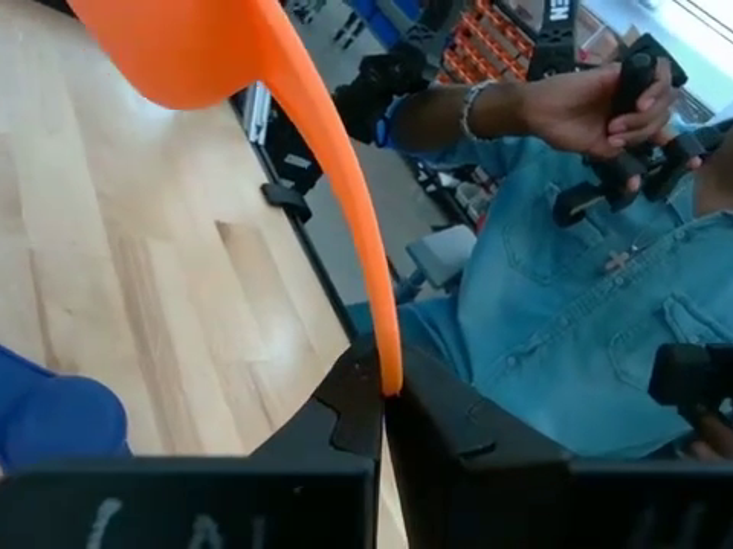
So how far away from us is pixel column 208, row 420 in this picture?
A: 46.1 cm
B: 27.1 cm
C: 78.2 cm

B

What's the depth to pixel column 141, row 168?
A: 74.8 cm
B: 52.9 cm
C: 37.4 cm

C

Can you tell me which is farther away, pixel column 704, row 52 or pixel column 616, row 443?
A: pixel column 704, row 52
B: pixel column 616, row 443

A

Relative to the camera, is pixel column 133, row 349 farther off than pixel column 290, row 208?
A: Yes
B: No

B

